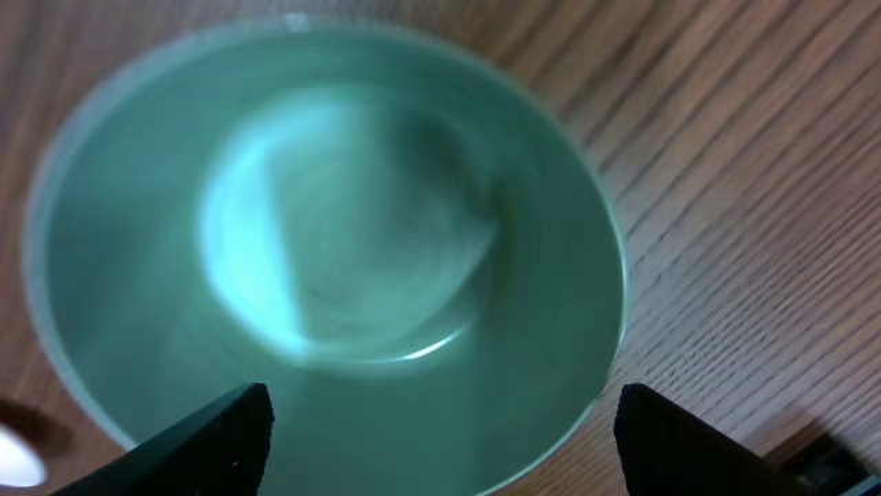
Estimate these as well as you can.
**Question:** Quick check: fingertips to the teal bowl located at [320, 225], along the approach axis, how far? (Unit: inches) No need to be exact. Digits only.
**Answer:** 2

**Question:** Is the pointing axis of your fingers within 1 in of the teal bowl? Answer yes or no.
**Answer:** no

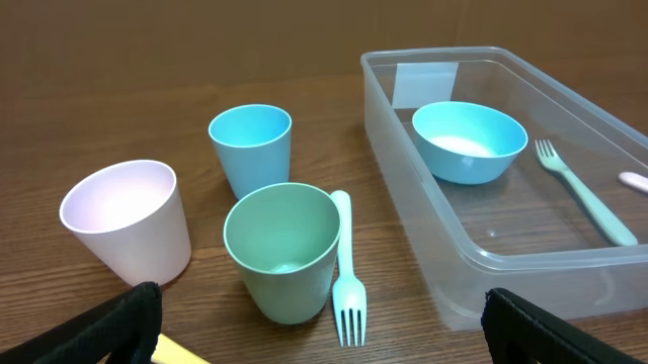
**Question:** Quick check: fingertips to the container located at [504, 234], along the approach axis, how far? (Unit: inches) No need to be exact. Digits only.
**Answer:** 7

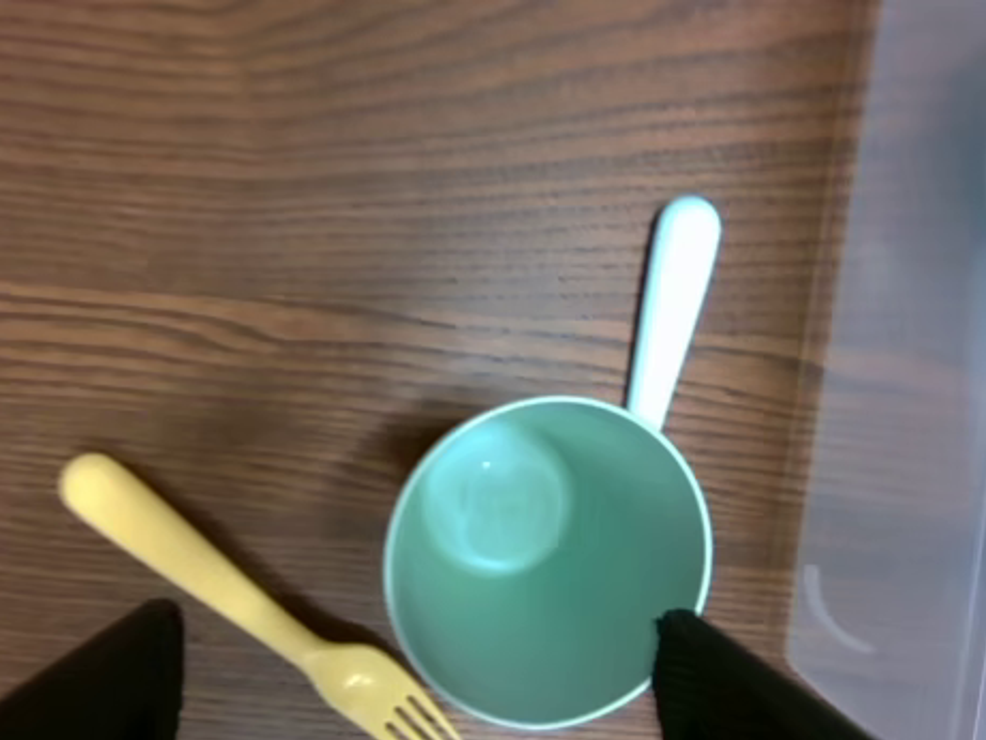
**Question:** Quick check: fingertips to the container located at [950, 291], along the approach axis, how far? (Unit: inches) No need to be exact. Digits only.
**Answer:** 4

